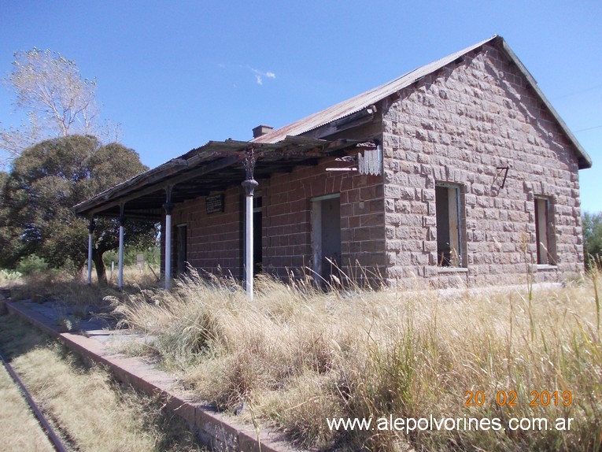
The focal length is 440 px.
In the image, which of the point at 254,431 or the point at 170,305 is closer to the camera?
the point at 254,431

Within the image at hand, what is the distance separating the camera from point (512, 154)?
9.61 metres

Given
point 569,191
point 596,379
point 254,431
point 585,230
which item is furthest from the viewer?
point 585,230

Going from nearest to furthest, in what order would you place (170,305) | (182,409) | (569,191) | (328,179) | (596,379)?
1. (596,379)
2. (182,409)
3. (170,305)
4. (328,179)
5. (569,191)

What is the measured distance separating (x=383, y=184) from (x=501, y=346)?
4.76m

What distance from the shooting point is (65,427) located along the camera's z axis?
4.40 m

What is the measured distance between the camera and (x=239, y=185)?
10954mm

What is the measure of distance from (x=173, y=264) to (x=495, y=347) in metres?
14.4

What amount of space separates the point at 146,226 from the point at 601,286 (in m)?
17.1

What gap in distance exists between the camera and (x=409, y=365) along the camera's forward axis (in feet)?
9.45

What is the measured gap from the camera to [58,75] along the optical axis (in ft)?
90.9

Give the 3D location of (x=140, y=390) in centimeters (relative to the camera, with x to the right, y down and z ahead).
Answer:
(-165, 169, 454)

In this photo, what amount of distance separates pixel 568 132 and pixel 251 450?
10899 mm

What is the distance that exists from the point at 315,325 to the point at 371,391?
54.2 inches

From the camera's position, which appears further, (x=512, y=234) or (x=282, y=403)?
(x=512, y=234)

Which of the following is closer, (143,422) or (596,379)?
(596,379)

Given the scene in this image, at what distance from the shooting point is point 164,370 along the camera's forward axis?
4814mm

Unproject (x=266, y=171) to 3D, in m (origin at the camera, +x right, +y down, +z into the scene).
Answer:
(-0.73, -1.15, 9.34)

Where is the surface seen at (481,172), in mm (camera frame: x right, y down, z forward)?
(3646, -1086, 8927)

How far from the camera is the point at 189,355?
4.99 metres

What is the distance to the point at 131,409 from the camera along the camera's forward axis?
4.20 meters

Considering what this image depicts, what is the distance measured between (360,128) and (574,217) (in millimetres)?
6561

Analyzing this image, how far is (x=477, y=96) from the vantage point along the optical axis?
9.19 m
